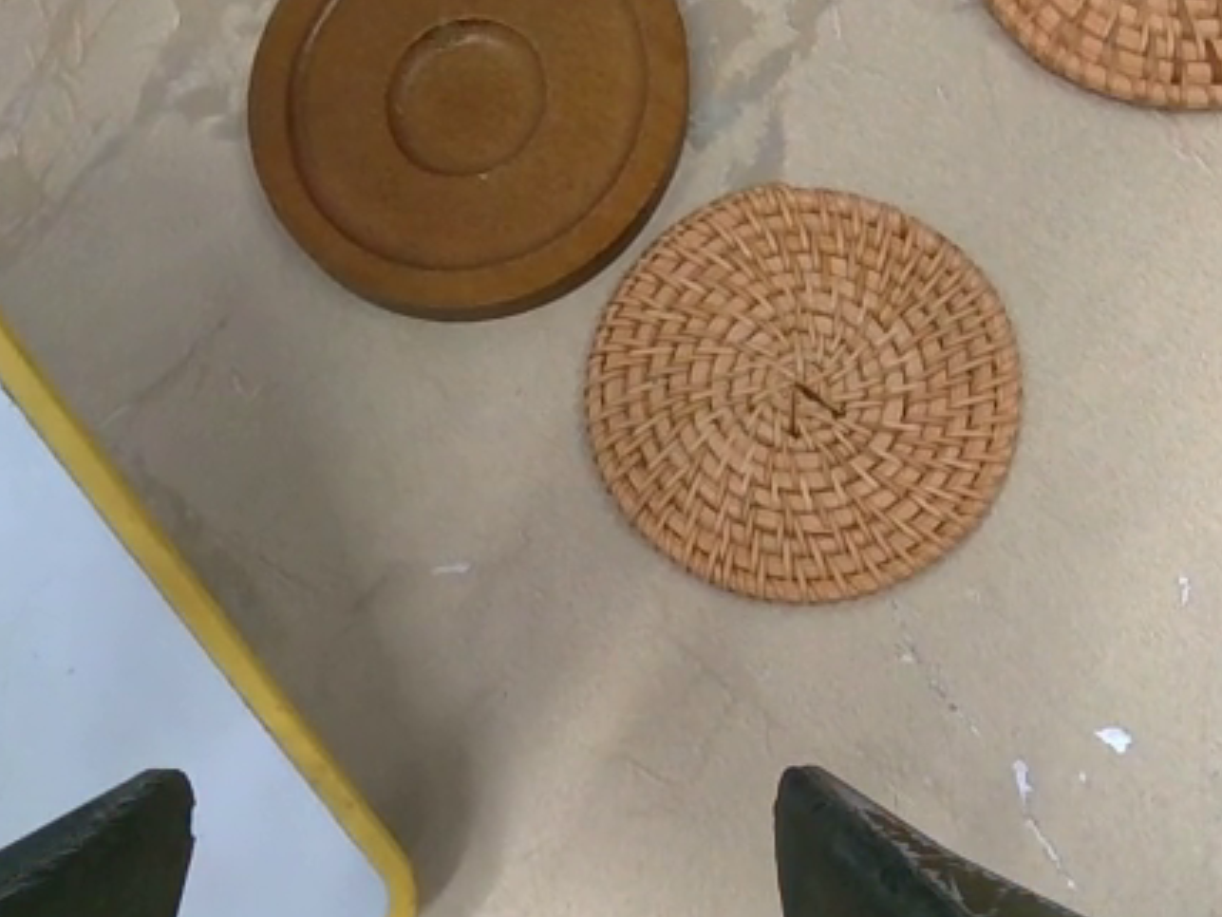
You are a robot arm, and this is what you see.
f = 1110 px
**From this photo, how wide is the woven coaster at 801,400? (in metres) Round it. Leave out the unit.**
0.10

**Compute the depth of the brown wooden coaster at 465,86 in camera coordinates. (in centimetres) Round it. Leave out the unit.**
27

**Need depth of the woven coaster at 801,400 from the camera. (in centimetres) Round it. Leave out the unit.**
26

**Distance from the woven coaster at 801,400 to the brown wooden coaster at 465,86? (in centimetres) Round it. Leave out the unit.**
11

